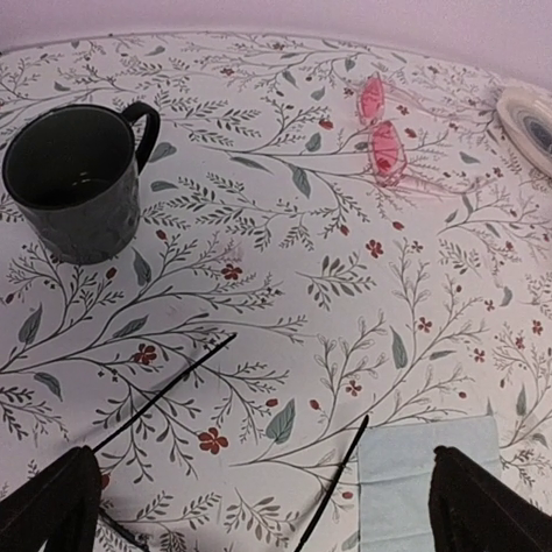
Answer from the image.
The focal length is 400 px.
How should I move — left/right, up/down — so the gripper aims at the dark mug seen at (x=72, y=168) (cm)? A rough figure will do.
Move the gripper 15 cm left and 4 cm up.
Estimate the left/right move needed to align the gripper with the cloth seen at (x=396, y=454). Use cm. A rough figure will do.
About 10 cm right, I think.
How far should the end effector advance along its axis to be level with the dark mug seen at (x=72, y=168) (cm)? A rough figure will do.
About 22 cm along the axis.
How much farther forward along the gripper's pointing direction is the cloth seen at (x=396, y=454) than the fingertips (cm)? A rough figure will do.
Still 12 cm.
